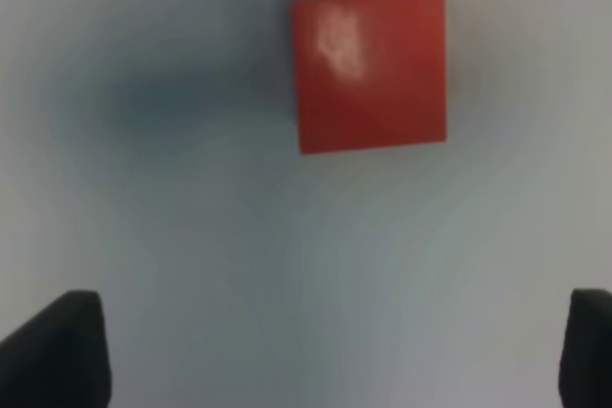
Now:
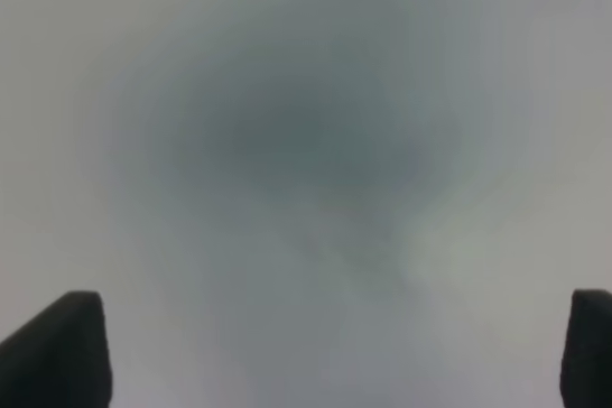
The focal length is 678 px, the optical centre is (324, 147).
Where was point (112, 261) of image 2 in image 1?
out of view
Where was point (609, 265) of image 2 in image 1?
out of view
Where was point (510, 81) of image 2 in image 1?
out of view
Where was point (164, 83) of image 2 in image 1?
out of view
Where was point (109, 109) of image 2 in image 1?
out of view
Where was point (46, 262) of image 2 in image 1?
out of view
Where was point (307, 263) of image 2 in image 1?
out of view
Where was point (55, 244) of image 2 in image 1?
out of view
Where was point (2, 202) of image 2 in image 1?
out of view
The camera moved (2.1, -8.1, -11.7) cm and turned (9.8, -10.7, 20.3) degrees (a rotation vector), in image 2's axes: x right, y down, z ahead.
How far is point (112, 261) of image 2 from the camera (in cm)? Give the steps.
Match in image 1: out of view, so can't triangulate
Depth: about 32.9 cm
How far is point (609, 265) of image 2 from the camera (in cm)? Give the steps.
Match in image 1: out of view, so can't triangulate
Depth: about 31.7 cm
